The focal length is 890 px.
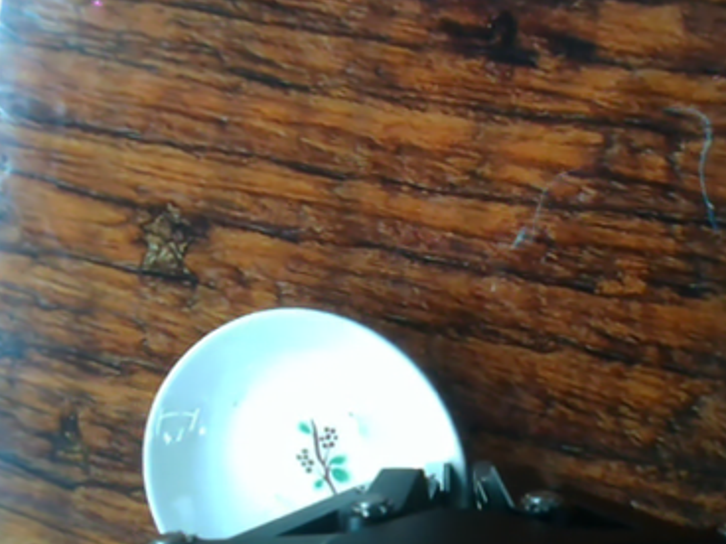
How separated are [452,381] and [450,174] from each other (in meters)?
0.065

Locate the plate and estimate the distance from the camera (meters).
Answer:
(263, 420), 0.247 meters

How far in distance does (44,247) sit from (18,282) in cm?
1.6

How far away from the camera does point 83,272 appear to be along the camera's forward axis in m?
0.306

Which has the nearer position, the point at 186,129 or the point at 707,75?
the point at 707,75

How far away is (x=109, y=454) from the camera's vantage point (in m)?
0.315

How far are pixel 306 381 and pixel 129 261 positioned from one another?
91 millimetres

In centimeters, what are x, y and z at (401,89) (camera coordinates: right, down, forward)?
(1.1, -5.5, 26.7)

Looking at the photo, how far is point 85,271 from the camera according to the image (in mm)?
306

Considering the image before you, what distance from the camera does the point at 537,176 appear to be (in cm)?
26.0

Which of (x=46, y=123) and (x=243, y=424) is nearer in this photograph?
(x=243, y=424)

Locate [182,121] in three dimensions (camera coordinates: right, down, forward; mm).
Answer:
(-56, -48, 288)

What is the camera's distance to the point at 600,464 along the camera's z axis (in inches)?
10.62

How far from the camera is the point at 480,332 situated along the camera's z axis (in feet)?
0.896

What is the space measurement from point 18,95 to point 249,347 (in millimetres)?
130

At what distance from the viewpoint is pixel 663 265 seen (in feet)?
0.833

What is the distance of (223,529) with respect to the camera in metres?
0.250
